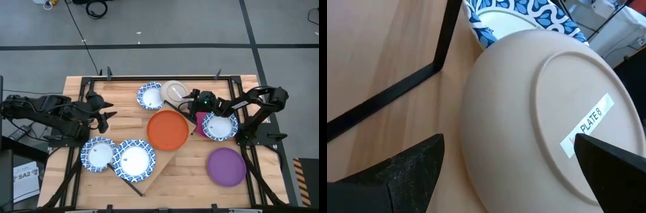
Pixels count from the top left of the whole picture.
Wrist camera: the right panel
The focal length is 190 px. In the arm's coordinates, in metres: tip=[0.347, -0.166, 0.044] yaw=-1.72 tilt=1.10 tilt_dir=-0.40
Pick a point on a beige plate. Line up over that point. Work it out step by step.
Beige plate: at (555, 118)
Going straight down, the gripper lands at: (507, 144)
Error right in the picture ≈ 0.029 m
Error up in the picture ≈ 0.020 m
Picture right, in the arm's axes = (cos(yaw), sin(yaw)) = (cos(-1.72), sin(-1.72)) = (-0.149, -0.989)
Picture up, in the arm's axes = (-sin(yaw), cos(yaw)) = (0.989, -0.149)
Move = error right × picture right + error up × picture up = 0.029 × (-0.149, -0.989) + 0.020 × (0.989, -0.149) = (0.015, -0.032) m
Target = tip + move = (0.347, -0.166) + (0.015, -0.032) = (0.362, -0.198) m
Distance to move = √(0.015² + (-0.032)²) = 0.035 m
Lined up already (within 0.02 m)? 0.035 ≥ 0.02, so no
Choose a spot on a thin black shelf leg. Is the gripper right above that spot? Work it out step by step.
Thin black shelf leg: at (438, 53)
Going straight down, the gripper lands at: (507, 144)
Error right in the picture ≈ -0.052 m
Error up in the picture ≈ 0.089 m
Picture right, in the arm's axes = (cos(yaw), sin(yaw)) = (cos(-1.72), sin(-1.72)) = (-0.149, -0.989)
Picture up, in the arm's axes = (-sin(yaw), cos(yaw)) = (0.989, -0.149)
Move = error right × picture right + error up × picture up = -0.052 × (-0.149, -0.989) + 0.089 × (0.989, -0.149) = (0.096, 0.038) m
Target = tip + move = (0.347, -0.166) + (0.096, 0.038) = (0.443, -0.128) m
Distance to move = √(0.096² + 0.038²) = 0.103 m
Lined up (within 0.02 m)? 0.103 ≥ 0.02, so no
